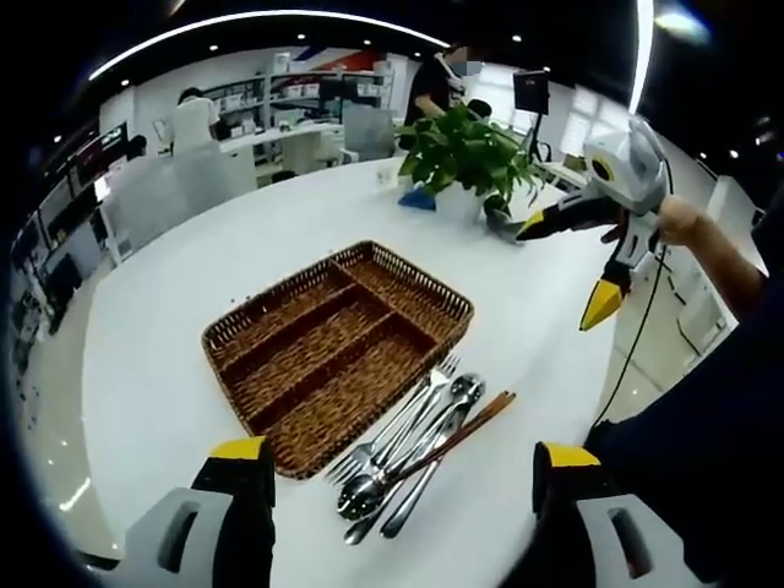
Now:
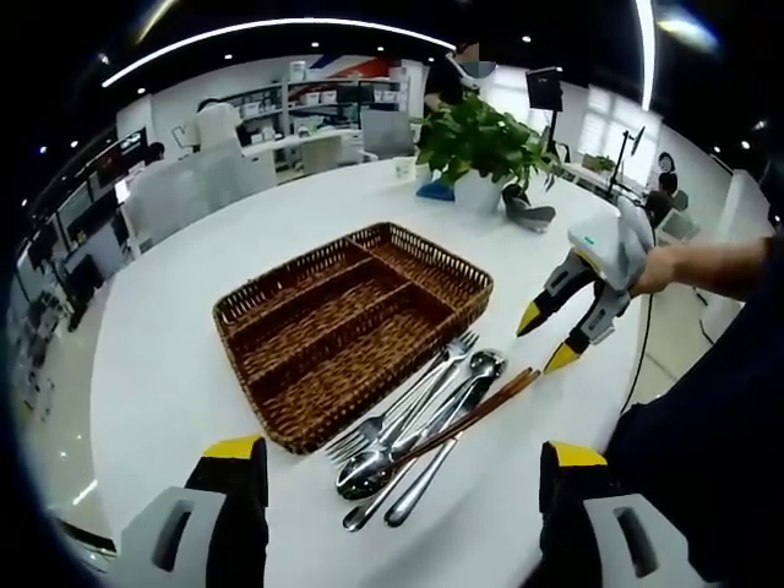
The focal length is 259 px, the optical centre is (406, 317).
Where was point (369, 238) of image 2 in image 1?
[352, 257]
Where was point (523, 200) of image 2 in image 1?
[505, 213]
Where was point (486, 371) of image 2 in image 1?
[465, 398]
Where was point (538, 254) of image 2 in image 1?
[518, 271]
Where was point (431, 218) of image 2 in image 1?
[412, 231]
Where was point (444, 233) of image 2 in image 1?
[425, 250]
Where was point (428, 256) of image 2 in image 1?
[410, 278]
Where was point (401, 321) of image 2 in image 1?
[385, 348]
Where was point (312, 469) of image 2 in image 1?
[312, 491]
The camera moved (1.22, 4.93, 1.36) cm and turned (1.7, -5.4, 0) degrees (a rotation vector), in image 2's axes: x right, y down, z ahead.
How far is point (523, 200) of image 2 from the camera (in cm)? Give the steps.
Match in image 1: (505, 213)
Lens distortion: too large to triangulate
Depth ≈ 64.3 cm
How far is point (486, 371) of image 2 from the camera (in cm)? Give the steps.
Match in image 1: (465, 398)
Lens distortion: small
Corrected for the turn = (465, 398) rotated by (-1.7, 5.4, 0) degrees = (492, 409)
Disparity in y = 409 − 371 = 38 px
Pixels from centre = 409 − 317 = 92 px
Depth = (focal length × move down − pixels from centre × move ahead) / disparity = (259 × 4.93 − 92 × 1.36) / 38 = (1276.87 − 125.12) / 38 = 1151.75 / 38 = 30.3 cm
